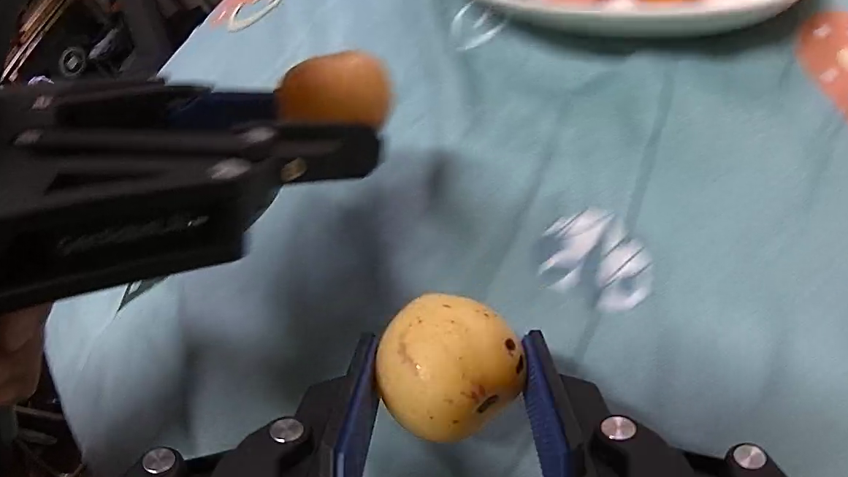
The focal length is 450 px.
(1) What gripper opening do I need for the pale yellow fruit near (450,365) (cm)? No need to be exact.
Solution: 4 centimetres, roughly.
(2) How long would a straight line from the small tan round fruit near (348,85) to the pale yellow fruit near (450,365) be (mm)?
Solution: I'd say 89 millimetres.
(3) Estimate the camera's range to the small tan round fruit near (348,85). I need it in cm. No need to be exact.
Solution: I'd say 13 centimetres.
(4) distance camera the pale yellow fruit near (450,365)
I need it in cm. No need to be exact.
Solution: Estimated at 10 centimetres.
